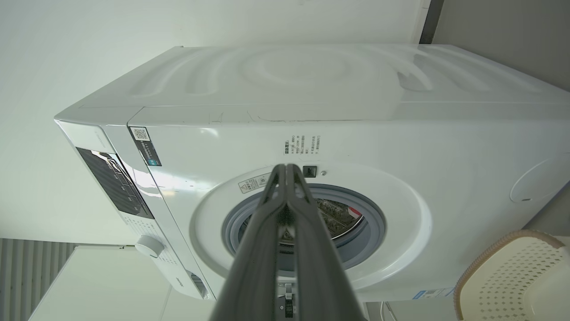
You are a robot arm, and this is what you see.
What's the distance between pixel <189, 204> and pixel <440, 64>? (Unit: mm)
629 millimetres
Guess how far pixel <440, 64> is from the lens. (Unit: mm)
511 millimetres
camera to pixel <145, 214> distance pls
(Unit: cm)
40.7 centimetres
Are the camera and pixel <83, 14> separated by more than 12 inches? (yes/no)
yes
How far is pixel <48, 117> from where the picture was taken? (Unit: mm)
982 millimetres
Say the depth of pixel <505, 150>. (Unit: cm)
31.3 centimetres
